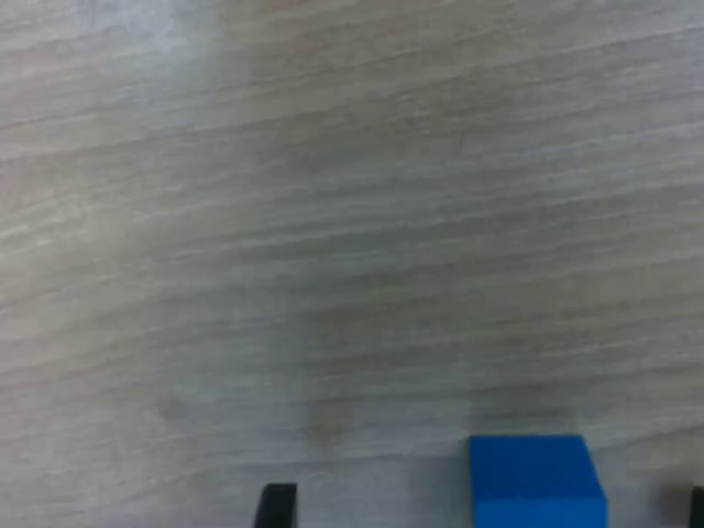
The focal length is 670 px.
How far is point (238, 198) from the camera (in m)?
0.151
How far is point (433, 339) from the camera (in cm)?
15.3
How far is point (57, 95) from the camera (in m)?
0.151
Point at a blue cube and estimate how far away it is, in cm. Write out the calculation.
Location: (531, 481)
Edges: (472, 481), (598, 481)
Size in pixels = 598 - 472 = 126 px
True size ≈ 2.5 cm
Depth = focal length · true size / size in pixels = 670 · 2.5 / 126 = 13.3 cm
